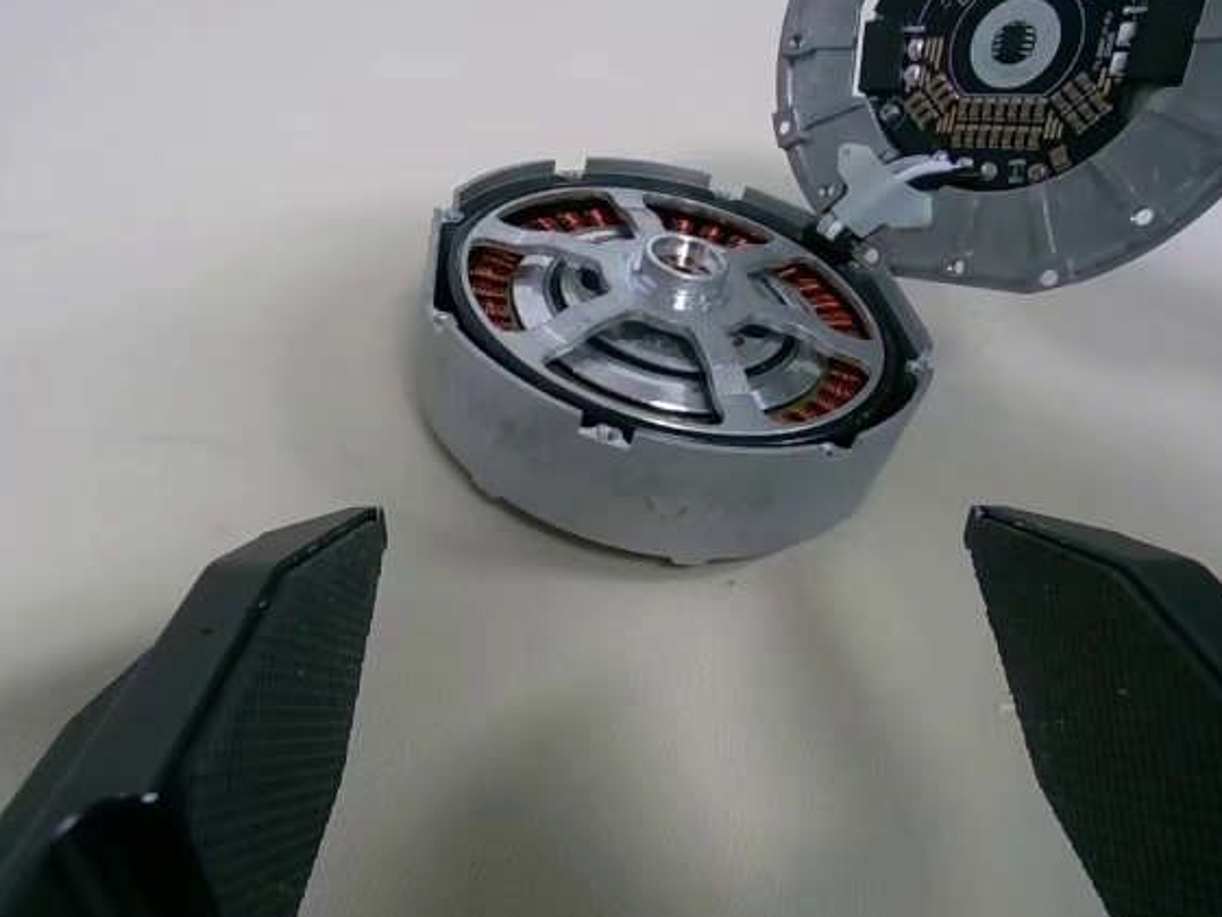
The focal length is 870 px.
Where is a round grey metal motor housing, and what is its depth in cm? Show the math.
Position in the image: (663, 369)
Endpoints: (425, 302), (905, 422)
Span in the image = √((905 - 425)² + (422 - 302)²) = 495 px
Real span ≈ 8.5 cm
Distance = focal length × real span / span in the image = 870 × 8.5 / 495 = 14.9 cm
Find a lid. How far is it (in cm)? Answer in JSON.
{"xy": [1103, 81], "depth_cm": 14.1}
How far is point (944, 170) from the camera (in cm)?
16.3
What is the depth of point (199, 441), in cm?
14.6
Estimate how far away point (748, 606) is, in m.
0.143
